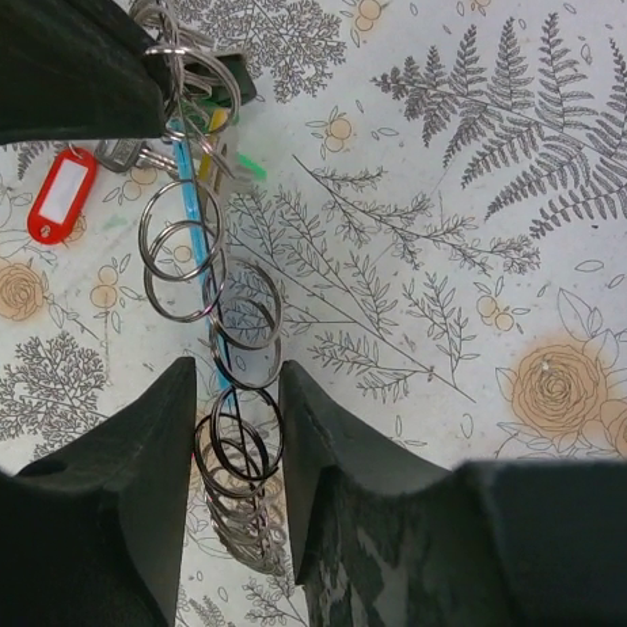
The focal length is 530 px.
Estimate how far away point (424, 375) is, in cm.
23.8
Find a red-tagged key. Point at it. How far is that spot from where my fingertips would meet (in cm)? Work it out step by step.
Where the fingertips would meet: at (237, 373), depth: about 14.9 cm
Red-tagged key: at (54, 212), depth: about 24.8 cm
Forward = object depth - fingertip depth = 24.8 - 14.9 = 9.9 cm
Right of the fingertips: about -8.6 cm
Down from the fingertips: about -6.3 cm
Total distance = sqrt(forward^2 + right^2 + down^2) = sqrt(9.9^2 + (-8.6)^2 + (-6.3)^2) = 14.5 cm
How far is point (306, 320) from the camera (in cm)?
24.2
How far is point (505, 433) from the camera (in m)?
0.23
